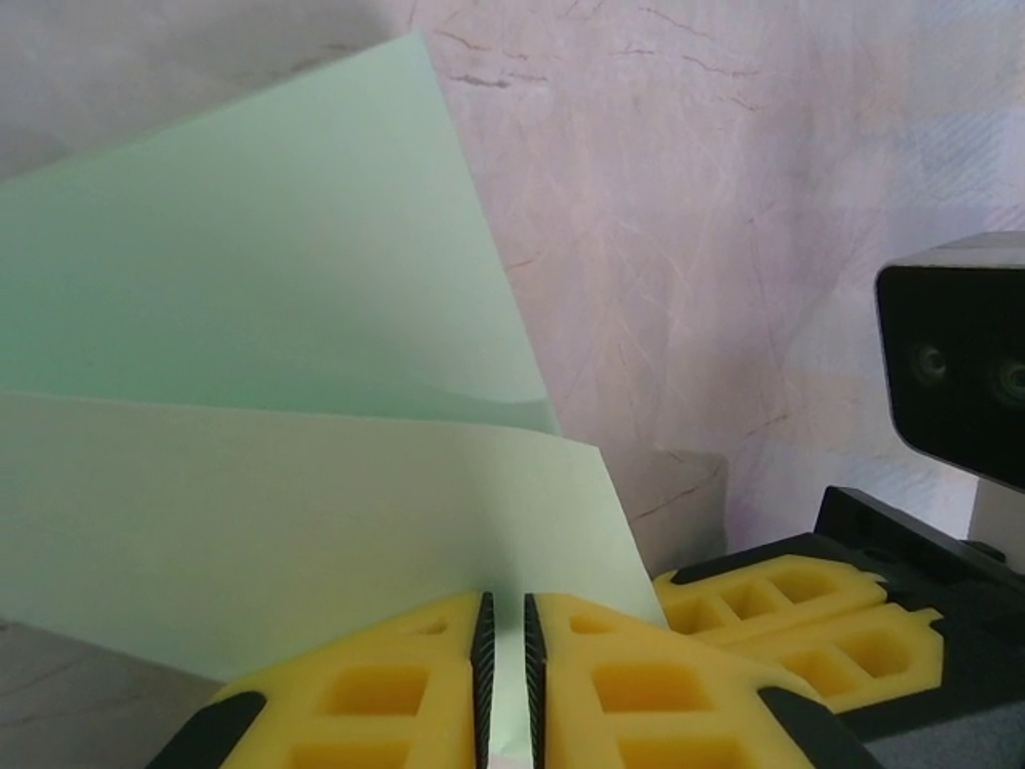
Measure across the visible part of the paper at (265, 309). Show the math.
Physical span ≈ 5.4 cm
Edge pixels: (32, 391), (488, 231)
Span in pixels = √((488 − 32)² + (391 − 231)²) = 483 px
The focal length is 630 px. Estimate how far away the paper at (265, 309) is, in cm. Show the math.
Distance from the camera = focal length × physical span / span in pixels = 630 × 5.4 / 483 = 7.0 cm
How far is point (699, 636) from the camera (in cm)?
11.4
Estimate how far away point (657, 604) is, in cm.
11.8
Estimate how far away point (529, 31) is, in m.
0.090
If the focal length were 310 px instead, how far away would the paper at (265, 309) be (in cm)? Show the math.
Distance from the camera = focal length × physical span / span in pixels = 310 × 5.4 / 483 = 3.5 cm
